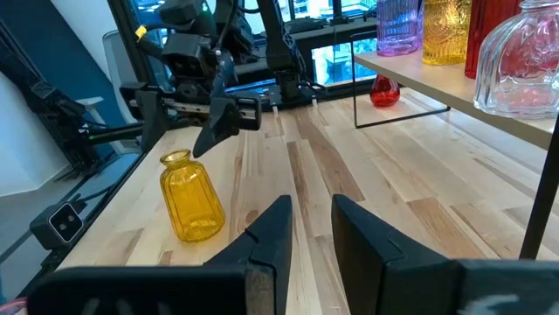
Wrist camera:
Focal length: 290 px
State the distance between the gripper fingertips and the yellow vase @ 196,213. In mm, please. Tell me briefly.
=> The gap is 280 mm.
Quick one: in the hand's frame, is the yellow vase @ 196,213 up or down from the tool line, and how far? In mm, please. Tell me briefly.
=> The gripper should go 134 mm down.
